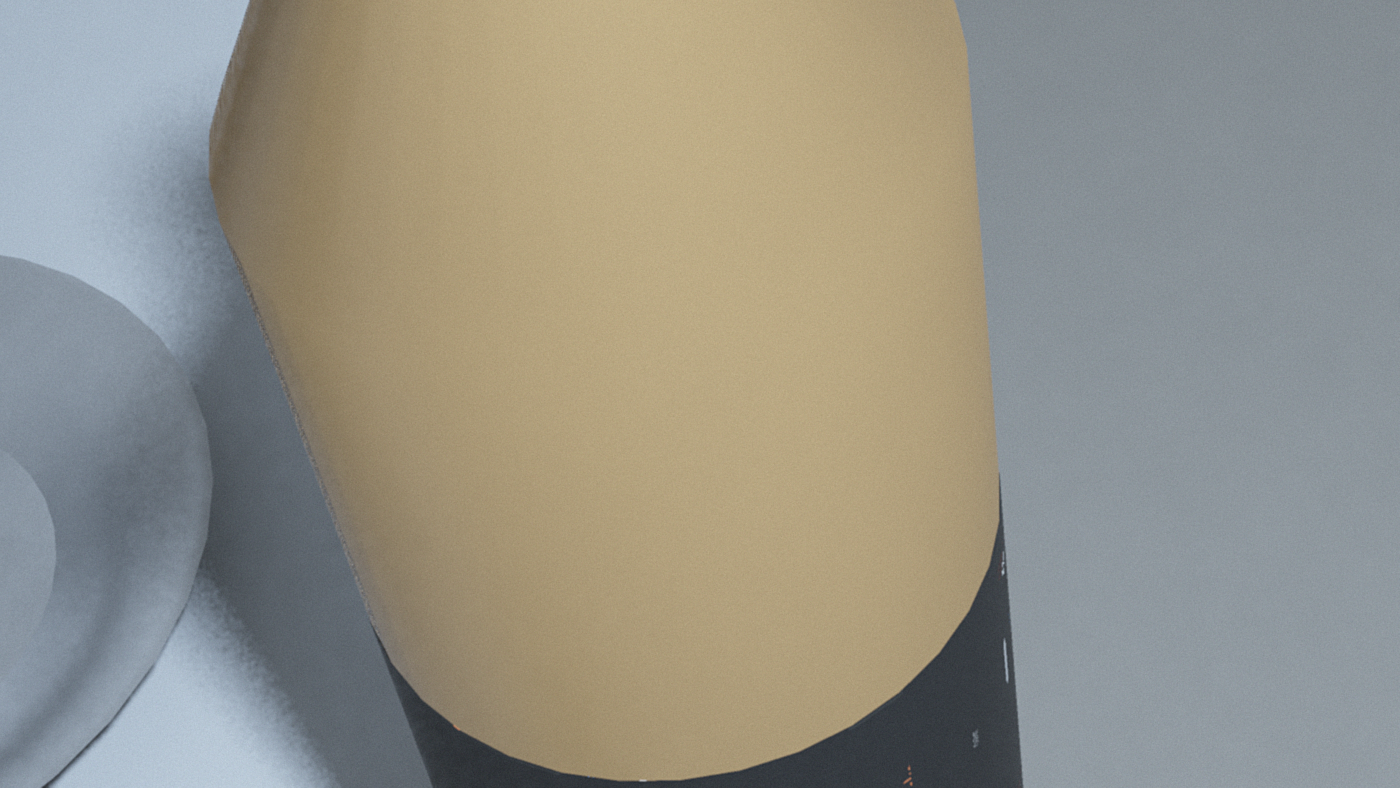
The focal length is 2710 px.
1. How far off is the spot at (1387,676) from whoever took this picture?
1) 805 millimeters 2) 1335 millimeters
2) 1335 millimeters
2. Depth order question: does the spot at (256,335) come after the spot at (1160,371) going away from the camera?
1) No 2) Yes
1) No
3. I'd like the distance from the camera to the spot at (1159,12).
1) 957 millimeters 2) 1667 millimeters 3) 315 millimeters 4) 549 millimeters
2) 1667 millimeters
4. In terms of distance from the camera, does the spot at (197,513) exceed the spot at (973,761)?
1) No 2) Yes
2) Yes
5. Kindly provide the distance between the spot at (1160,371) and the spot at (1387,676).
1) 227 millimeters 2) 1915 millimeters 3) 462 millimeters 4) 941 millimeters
1) 227 millimeters
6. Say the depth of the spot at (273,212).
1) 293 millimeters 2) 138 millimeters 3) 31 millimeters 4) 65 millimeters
1) 293 millimeters
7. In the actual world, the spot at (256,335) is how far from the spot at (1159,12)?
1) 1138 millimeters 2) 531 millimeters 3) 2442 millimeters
1) 1138 millimeters
